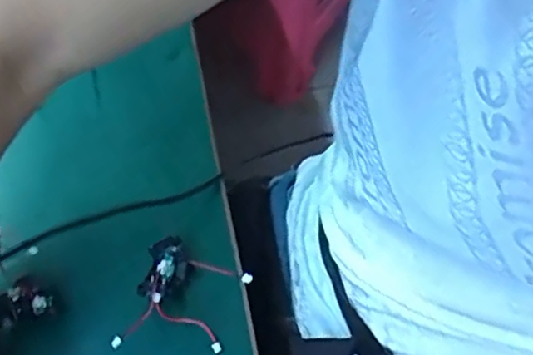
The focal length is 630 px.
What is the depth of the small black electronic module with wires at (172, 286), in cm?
36.7
